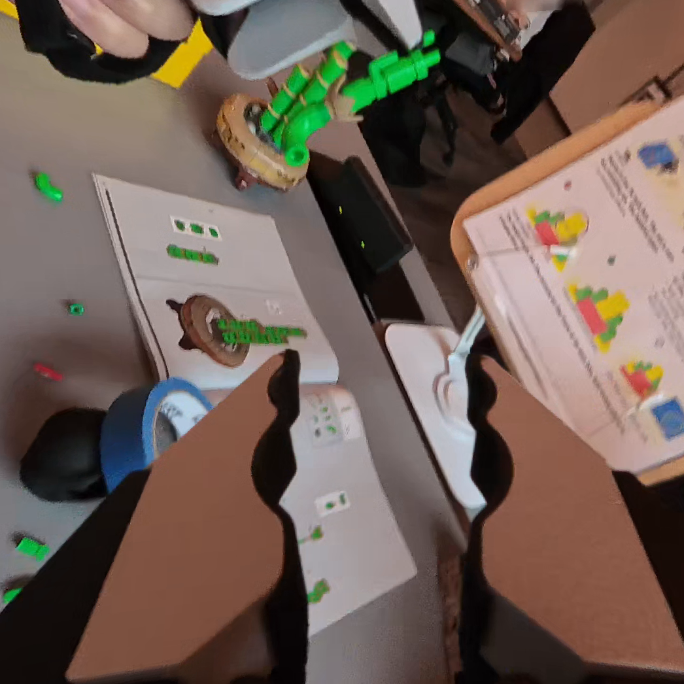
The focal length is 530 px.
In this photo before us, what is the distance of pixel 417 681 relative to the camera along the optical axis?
375 mm

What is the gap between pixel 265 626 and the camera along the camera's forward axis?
6.7 cm

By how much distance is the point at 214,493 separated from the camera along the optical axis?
0.088 m

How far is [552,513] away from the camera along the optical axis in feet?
0.255

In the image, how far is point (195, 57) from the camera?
0.566 metres

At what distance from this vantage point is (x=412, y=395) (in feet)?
1.869

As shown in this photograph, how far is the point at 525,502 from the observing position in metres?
0.080

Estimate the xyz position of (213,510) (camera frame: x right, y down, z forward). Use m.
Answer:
(-0.020, 0.028, 0.084)

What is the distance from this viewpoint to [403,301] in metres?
0.671

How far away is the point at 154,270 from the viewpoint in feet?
1.441
